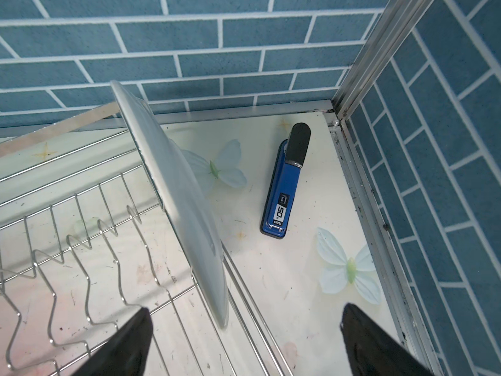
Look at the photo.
Starting from the middle of the photo, should the arm slide left or right to touch the dish rack @ (89, 249)?
left
After mirroring the image top-to-bottom, is the dish rack @ (89, 249) on the left or right side?
left
Sweeping left in the camera image, does the gripper travel away from or toward the blue stapler?
away from
